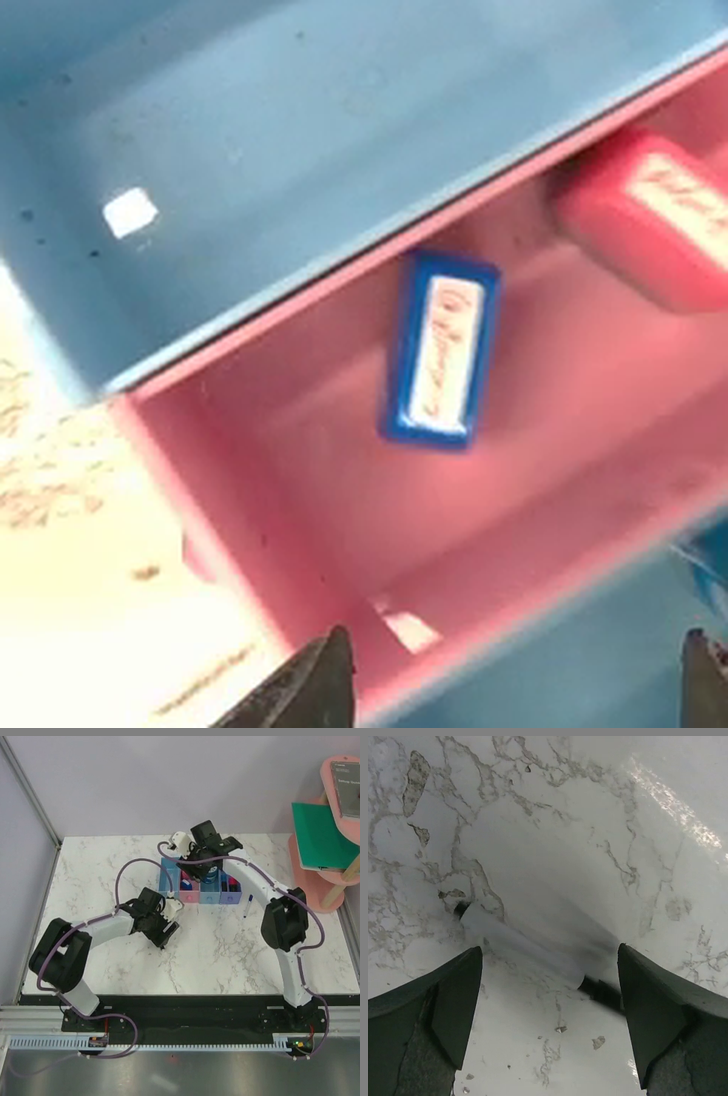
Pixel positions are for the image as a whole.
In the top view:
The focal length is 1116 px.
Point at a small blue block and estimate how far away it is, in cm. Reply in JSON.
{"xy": [442, 351], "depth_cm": 22.0}
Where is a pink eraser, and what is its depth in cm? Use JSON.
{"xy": [660, 223], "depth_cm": 22.4}
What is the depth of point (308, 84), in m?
0.255
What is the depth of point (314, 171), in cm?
25.9
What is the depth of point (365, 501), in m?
0.275
